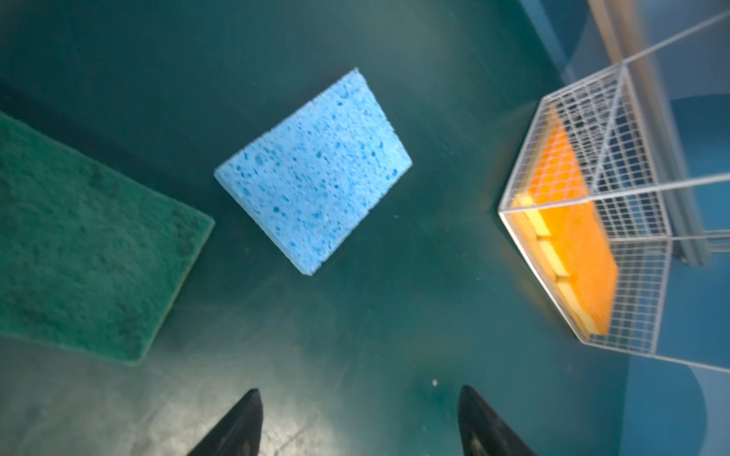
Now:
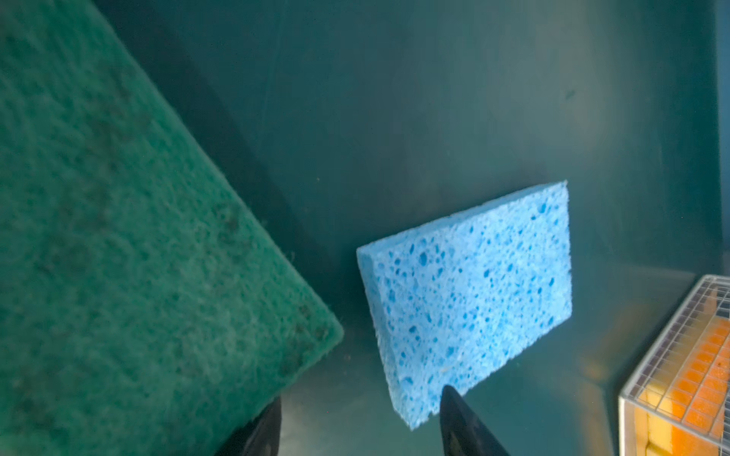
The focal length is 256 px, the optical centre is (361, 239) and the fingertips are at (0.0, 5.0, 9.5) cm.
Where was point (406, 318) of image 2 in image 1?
[267, 203]
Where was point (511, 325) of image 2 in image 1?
[359, 185]
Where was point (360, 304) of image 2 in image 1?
[237, 211]
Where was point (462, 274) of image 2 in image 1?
[297, 161]
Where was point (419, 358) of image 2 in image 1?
[292, 227]
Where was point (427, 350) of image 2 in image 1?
[296, 220]
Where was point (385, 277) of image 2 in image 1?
[235, 180]
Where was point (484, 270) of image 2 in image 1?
[316, 153]
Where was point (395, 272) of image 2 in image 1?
[241, 175]
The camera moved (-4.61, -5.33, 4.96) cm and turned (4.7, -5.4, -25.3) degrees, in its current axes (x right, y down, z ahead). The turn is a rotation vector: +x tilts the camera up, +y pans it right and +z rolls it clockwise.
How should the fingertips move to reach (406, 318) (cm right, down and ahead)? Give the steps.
Same point in image 1: (267, 203)
Lens distortion: small
Without the rotation = (267, 203) rotated by (-4.7, 5.4, 25.3) degrees = (313, 194)
Parallax in y = 194 - 318 = -124 px
Pixels from centre = 194 - 239 = -45 px
Depth = (focal length × move down - pixels from centre × move ahead) / parallax = (256 × (-5.33) - (-45) × 4.96) / (-124) = (-1364.48 - (-223.2)) / (-124) = -1141.28 / (-124) = 9.2 cm
Right of the camera = (x - centre x) × depth / focal length = (406 - 361) × 9.2 / 256 = 1.6 cm
Down from the camera = (y - centre y) × depth / focal length = (318 - 239) × 9.2 / 256 = 2.8 cm
Offset = (right, down, depth) - fingertips = (1.6, 2.8, 9.2) - (0.0, 5.0, 9.5) = (1.6, -2.2, -0.3) cm
Between the fingers? no
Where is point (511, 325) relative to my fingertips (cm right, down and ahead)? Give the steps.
Same point in image 1: (359, 185)
Lens distortion: small, but non-square pixels can throw off triangulation
Depth ≈ 12.1 cm
Right of the camera ≈ 7.1 cm
Down from the camera ≈ 3.8 cm
Offset = (right, down, depth) - fingertips = (7.1, 3.8, 12.1) - (0.0, 5.0, 9.5) = (7.1, -1.2, 2.6) cm
Between the fingers? no
